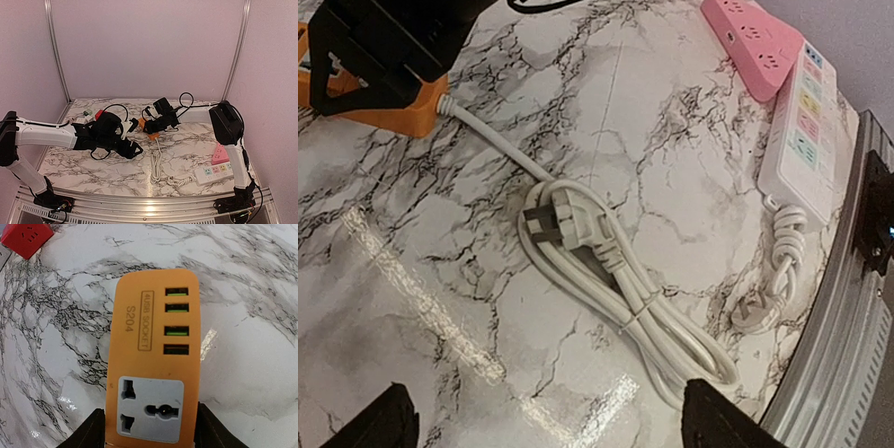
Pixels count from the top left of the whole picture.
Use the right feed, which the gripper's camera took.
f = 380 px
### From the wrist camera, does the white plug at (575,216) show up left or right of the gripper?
Right

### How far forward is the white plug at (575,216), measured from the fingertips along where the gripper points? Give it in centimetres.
Approx. 12.4 centimetres

